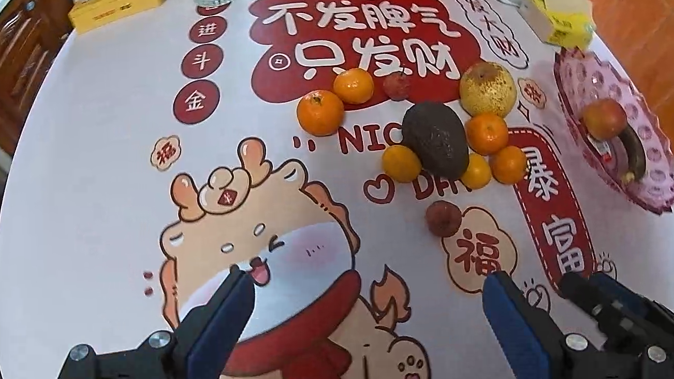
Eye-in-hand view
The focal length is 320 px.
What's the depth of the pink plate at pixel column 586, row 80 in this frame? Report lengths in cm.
Around 39.4 cm.
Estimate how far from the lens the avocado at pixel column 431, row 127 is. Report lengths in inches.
Around 10.8 in.
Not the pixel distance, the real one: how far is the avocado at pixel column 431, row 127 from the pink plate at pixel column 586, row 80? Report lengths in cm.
Around 33.8 cm.
